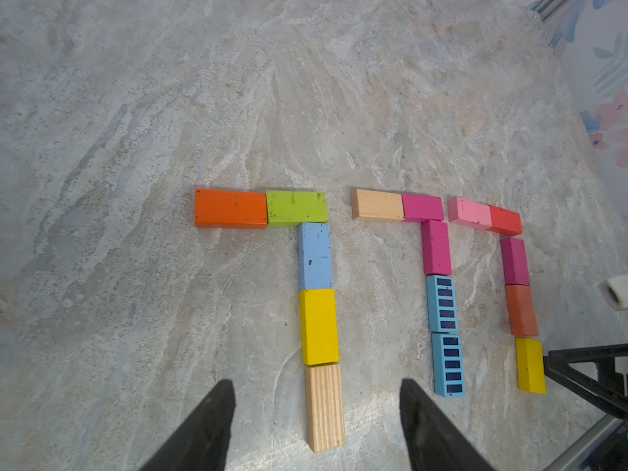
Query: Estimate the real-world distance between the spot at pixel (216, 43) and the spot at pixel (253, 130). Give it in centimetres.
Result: 10.1cm
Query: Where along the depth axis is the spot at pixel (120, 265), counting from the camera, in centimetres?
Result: 21.0cm
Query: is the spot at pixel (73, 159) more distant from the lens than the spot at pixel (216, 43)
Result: No
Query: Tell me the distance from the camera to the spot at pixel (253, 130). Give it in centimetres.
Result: 27.8cm
